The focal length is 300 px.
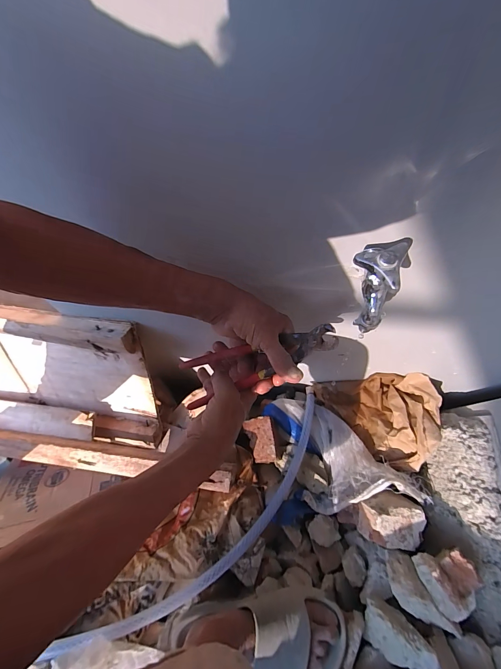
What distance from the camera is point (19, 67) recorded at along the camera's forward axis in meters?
0.222

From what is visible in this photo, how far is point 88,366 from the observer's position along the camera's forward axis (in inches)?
25.58

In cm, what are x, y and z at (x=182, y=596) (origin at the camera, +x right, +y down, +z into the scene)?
(-10.9, 42.0, 48.5)

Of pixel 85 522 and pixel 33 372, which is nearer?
pixel 85 522

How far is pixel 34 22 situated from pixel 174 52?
0.298 ft

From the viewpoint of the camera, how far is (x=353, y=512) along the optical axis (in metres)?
0.584

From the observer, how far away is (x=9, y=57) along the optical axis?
21.6 cm

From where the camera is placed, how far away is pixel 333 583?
0.544 m

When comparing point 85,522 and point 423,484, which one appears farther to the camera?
point 423,484

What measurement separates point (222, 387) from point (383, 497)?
40.1cm

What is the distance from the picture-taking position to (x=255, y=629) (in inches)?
16.83

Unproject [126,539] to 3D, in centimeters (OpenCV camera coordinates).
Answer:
(-10.6, 17.4, 25.7)

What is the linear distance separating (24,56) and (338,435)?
27.76 inches

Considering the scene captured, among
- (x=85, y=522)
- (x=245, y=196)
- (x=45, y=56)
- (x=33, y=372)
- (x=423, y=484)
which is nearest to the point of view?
(x=45, y=56)

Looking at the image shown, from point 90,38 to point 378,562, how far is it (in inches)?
29.73

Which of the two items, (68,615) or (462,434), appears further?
(462,434)

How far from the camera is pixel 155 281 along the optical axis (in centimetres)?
30.4

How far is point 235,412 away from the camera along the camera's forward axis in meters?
0.355

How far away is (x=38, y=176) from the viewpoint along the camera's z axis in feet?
0.983

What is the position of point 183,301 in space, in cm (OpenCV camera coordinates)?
(-7.1, -3.6, 32.4)

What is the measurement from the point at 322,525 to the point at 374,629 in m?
0.157

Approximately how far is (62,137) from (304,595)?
0.676 m

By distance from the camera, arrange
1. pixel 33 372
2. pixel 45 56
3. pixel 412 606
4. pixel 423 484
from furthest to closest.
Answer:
pixel 33 372 > pixel 423 484 > pixel 412 606 > pixel 45 56
